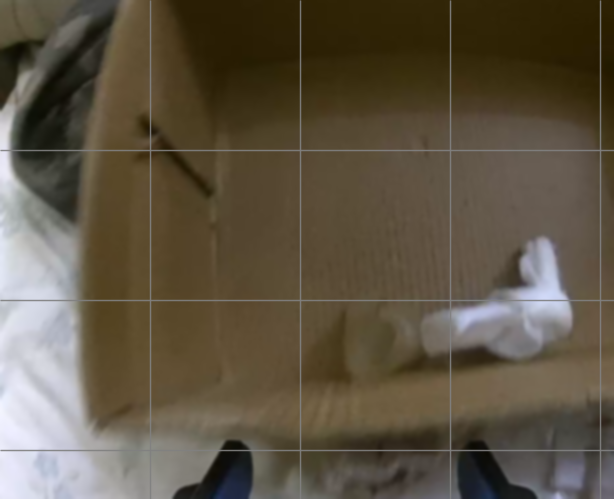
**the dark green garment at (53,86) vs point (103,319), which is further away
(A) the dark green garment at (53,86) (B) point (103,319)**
(A) the dark green garment at (53,86)

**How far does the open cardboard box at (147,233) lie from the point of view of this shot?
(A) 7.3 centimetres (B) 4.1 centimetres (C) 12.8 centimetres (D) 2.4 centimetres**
(C) 12.8 centimetres

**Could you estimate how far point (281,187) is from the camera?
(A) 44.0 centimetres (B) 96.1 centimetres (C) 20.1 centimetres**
(C) 20.1 centimetres

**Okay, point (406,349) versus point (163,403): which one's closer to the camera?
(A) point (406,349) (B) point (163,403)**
(B) point (163,403)

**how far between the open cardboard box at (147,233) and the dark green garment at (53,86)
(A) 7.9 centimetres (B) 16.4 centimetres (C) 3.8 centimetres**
(B) 16.4 centimetres

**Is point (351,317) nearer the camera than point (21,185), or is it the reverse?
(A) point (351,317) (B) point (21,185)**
(A) point (351,317)

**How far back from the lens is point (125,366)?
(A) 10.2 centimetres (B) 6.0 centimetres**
(A) 10.2 centimetres

